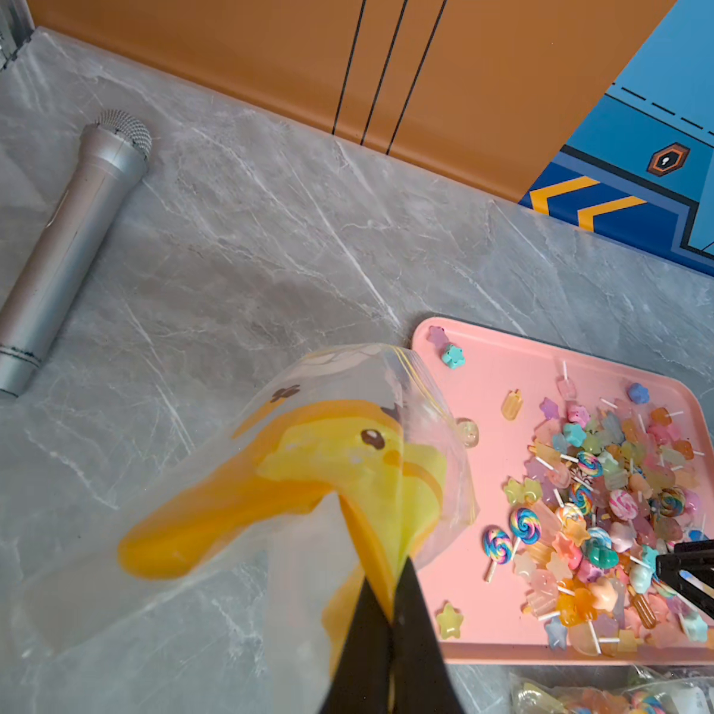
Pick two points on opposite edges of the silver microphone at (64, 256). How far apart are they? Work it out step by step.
True size ≈ 22.4 cm
Endpoints: (1, 391), (131, 115)
Size in the image = √((131 − 1)² + (391 − 115)²) = 305 px
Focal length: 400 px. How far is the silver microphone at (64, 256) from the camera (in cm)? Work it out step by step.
Distance from the camera = focal length × true size ÷ size in the image = 400 × 22.4 ÷ 305 = 29.4 cm
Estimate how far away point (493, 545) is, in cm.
33.6
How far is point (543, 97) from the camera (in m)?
0.454
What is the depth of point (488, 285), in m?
0.465
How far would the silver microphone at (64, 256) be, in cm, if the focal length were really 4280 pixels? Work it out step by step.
Distance from the camera = focal length × true size ÷ size in the image = 4280 × 22.4 ÷ 305 = 314.3 cm
